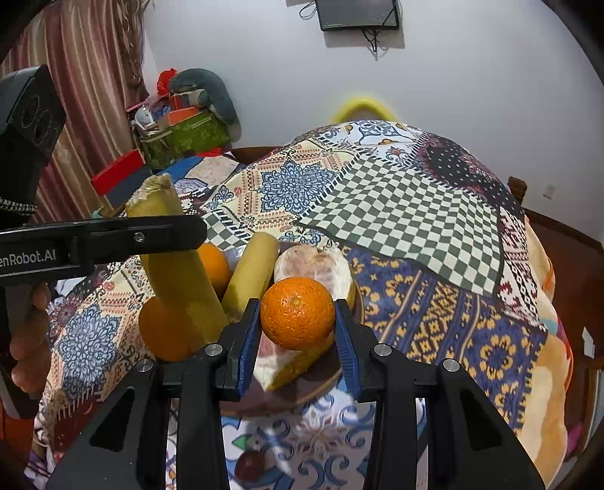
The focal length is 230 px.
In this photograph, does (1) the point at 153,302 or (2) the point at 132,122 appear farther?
(2) the point at 132,122

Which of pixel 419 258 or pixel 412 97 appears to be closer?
pixel 419 258

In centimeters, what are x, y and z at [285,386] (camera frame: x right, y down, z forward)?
(-0.7, 9.6, 14.3)

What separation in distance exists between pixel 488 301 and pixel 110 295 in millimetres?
434

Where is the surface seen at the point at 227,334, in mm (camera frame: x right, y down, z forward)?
(-27, 34, 86)

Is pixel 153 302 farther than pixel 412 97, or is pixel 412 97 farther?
pixel 412 97

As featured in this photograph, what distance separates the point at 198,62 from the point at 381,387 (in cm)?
192.0

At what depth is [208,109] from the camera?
4.333 ft

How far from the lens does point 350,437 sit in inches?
4.48

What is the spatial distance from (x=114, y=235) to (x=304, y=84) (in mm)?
1396

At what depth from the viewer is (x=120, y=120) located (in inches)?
45.83

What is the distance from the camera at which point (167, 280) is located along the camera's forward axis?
121 millimetres

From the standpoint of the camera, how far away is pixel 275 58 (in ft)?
3.337

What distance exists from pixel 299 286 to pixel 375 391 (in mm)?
58

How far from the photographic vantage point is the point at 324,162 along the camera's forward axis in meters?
0.382

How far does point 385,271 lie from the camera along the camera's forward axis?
224mm

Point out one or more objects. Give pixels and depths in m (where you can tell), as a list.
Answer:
- small dark fruit (249,466)
- grey cushion (219,92): 1.217 m
- pomelo wedge (321,264): 0.189 m
- plate (332,380): 0.135 m

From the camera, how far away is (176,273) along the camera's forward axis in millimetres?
121
